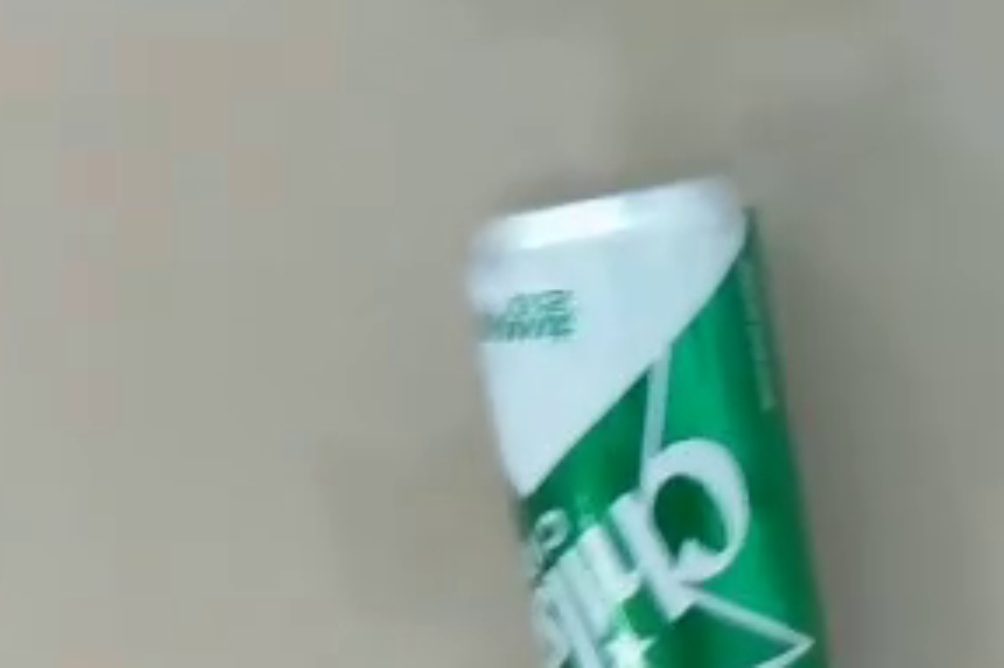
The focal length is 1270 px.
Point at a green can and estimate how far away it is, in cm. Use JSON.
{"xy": [648, 550], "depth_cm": 20.4}
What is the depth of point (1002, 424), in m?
0.26
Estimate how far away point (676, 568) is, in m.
0.20
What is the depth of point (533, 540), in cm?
21.4
